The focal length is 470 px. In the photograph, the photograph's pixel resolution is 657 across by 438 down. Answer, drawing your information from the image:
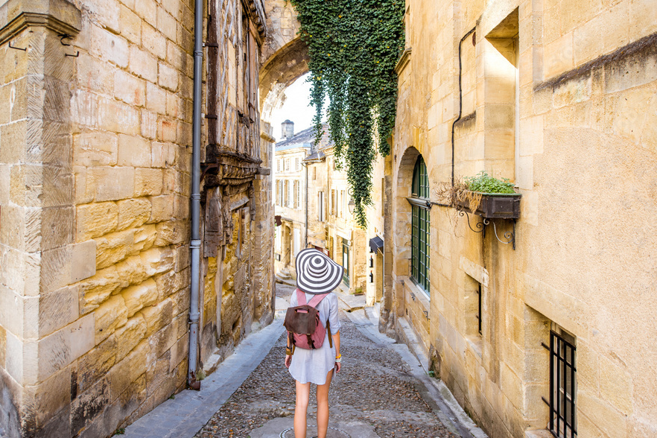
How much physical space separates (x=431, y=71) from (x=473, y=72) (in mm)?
1759

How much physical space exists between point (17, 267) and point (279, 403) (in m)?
2.54

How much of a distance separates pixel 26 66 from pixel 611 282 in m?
3.29

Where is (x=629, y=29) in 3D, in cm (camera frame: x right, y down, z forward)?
(143, -90, 215)

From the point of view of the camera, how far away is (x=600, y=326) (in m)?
2.36

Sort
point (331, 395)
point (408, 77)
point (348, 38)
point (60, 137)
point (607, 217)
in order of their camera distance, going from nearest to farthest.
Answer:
point (607, 217) < point (60, 137) < point (331, 395) < point (408, 77) < point (348, 38)

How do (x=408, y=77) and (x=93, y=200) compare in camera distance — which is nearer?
(x=93, y=200)

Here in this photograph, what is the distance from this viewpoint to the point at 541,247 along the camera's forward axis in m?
3.04

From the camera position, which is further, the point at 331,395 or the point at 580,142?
the point at 331,395

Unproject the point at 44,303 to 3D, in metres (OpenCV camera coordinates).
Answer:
(-1.58, 0.47, 2.64)

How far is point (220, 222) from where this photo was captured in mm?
5088

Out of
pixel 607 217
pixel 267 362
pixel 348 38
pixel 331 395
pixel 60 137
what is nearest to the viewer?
pixel 607 217

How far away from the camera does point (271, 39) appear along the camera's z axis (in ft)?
32.6

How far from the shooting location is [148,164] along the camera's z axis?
12.6 ft

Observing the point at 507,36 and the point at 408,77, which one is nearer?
the point at 507,36

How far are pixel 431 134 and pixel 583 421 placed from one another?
4265 mm

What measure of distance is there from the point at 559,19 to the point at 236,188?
4953 millimetres

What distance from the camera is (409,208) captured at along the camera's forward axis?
29.9 ft

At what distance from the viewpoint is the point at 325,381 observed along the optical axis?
3.20m

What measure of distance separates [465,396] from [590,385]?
2.29 meters

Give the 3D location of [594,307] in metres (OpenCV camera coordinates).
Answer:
(1.41, 0.47, 2.42)

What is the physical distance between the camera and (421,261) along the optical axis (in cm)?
824

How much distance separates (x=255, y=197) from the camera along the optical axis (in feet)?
32.5
